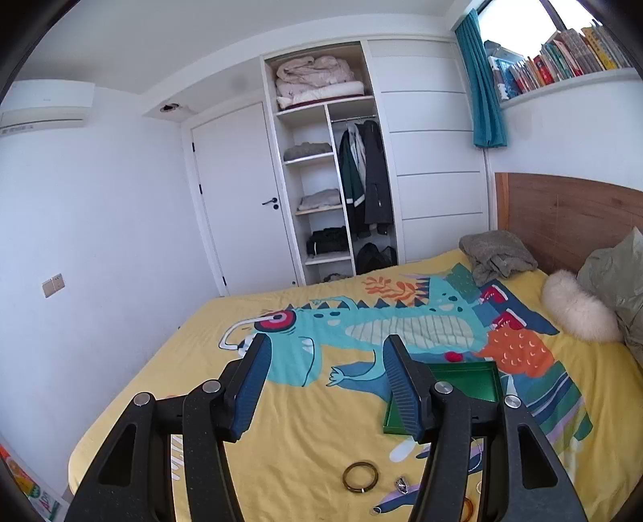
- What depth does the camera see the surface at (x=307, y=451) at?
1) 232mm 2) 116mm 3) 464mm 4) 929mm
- 3) 464mm
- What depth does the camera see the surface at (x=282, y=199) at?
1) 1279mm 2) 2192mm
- 2) 2192mm
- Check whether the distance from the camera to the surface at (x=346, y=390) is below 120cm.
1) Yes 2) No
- 1) Yes
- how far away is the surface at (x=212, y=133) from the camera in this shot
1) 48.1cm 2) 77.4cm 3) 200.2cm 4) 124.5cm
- 3) 200.2cm
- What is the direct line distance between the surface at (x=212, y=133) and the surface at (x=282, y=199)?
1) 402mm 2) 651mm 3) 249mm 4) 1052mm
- 4) 1052mm
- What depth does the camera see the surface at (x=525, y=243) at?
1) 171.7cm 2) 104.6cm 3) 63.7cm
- 2) 104.6cm
